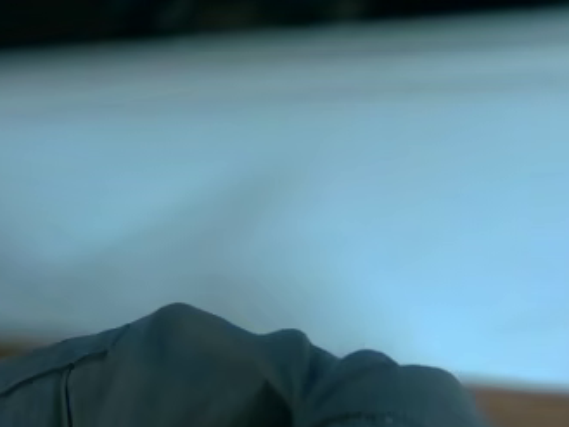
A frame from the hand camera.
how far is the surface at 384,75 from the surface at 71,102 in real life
28.1 cm

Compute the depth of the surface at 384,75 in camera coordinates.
42.1 cm

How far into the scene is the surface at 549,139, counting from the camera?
40.7 cm

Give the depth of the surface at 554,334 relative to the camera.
53.6 cm

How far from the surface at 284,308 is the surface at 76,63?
32.2 cm

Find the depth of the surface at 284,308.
61.5 cm

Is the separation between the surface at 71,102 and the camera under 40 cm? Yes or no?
No

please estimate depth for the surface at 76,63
50.8 cm

